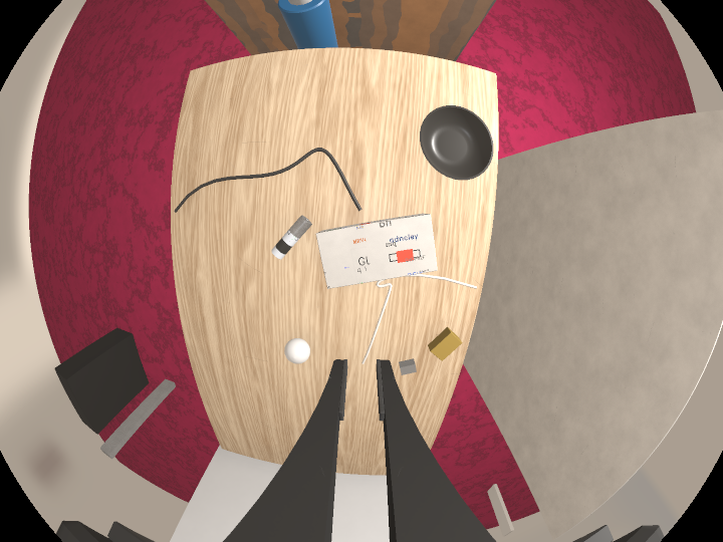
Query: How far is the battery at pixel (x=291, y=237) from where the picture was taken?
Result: 0.343 m
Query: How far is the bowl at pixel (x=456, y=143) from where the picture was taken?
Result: 0.321 m
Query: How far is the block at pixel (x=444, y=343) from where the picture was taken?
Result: 0.380 m
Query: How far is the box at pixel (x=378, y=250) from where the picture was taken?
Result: 0.319 m
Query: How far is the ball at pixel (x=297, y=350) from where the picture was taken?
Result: 0.368 m
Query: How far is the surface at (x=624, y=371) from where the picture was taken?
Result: 0.267 m
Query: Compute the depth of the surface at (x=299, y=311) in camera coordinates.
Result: 0.393 m
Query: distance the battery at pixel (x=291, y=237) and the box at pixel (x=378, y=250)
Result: 0.124 m
